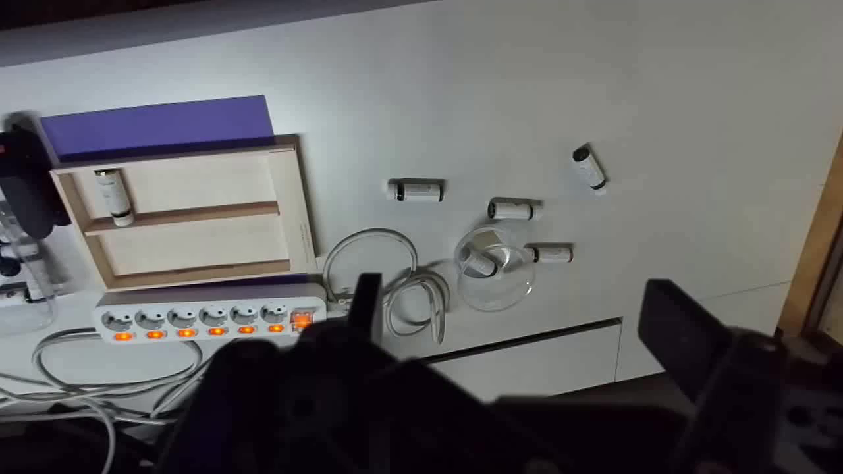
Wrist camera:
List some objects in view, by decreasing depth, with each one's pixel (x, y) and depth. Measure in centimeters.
white cable: [96, 396]; 76.9 cm
clear plastic container: [494, 274]; 76.8 cm
white battery: [539, 254]; 76.6 cm
white cable: [436, 288]; 76.2 cm
white battery: [475, 264]; 74.6 cm
white battery: [496, 209]; 70.9 cm
white power strip: [209, 313]; 69.9 cm
white battery: [585, 162]; 69.1 cm
white battery: [401, 191]; 67.3 cm
clear plastic container: [27, 298]; 65.3 cm
wooden tray: [205, 217]; 64.1 cm
black plastic object: [9, 267]; 61.6 cm
purple sheet: [238, 121]; 59.6 cm
white battery: [111, 187]; 59.5 cm
black plastic object: [26, 184]; 56.3 cm

